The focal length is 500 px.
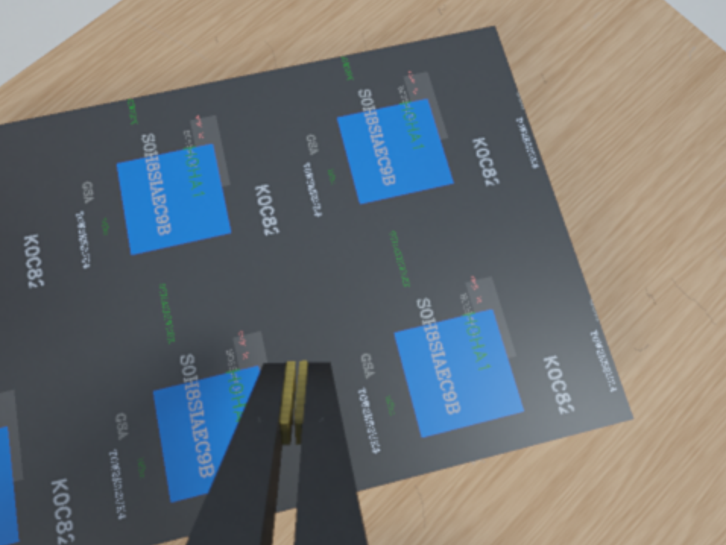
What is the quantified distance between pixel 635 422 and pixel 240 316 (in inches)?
6.58

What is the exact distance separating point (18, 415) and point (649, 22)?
0.328 m

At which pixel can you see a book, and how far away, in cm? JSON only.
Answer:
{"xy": [224, 266], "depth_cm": 18.7}

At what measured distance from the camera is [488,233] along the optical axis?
0.652 feet

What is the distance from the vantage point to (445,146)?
8.06 inches

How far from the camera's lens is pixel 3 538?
0.163 metres

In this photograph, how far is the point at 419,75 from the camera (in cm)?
21.0

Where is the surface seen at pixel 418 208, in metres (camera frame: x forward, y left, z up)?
(0.198, -0.022, 0.025)

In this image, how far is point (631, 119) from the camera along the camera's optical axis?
243 mm

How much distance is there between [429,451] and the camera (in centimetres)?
18.0

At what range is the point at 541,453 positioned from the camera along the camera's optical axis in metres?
0.208

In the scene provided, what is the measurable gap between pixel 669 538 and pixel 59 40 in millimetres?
343

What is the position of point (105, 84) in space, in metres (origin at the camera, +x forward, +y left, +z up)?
(0.224, 0.121, 0.088)

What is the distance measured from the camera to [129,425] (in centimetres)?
17.3
